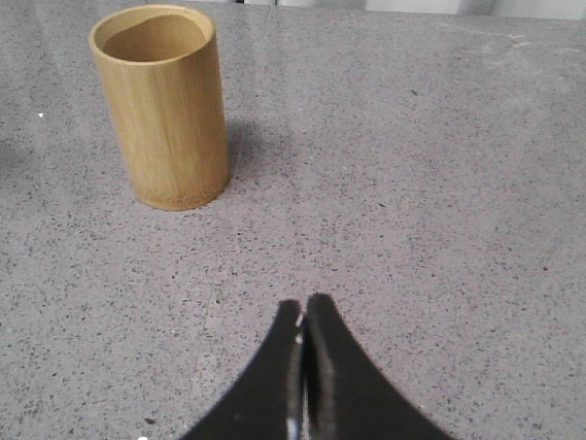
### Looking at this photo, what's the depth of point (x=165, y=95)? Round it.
32 cm

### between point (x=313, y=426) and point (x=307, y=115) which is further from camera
point (x=307, y=115)

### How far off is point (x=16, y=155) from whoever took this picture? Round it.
44 cm

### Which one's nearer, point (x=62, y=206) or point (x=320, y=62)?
point (x=62, y=206)

